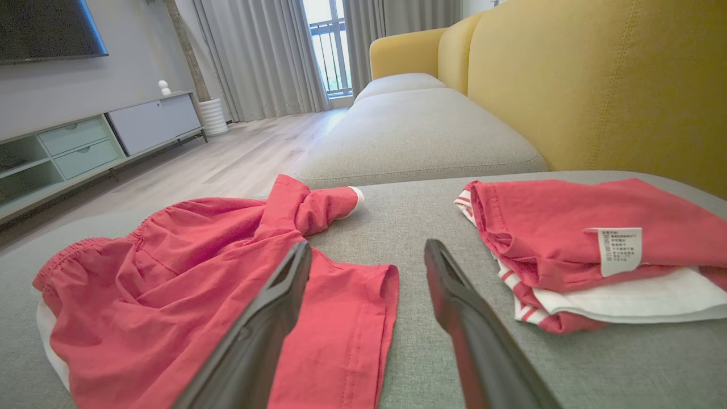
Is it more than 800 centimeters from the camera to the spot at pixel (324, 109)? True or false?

False

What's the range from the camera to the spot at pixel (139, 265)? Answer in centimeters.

23.1 centimeters

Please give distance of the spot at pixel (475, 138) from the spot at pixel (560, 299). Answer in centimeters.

52.3 centimeters

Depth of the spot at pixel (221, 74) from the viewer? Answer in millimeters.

3467 millimeters

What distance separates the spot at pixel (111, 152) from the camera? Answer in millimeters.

1880 millimeters

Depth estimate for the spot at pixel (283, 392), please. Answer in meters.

0.159 meters

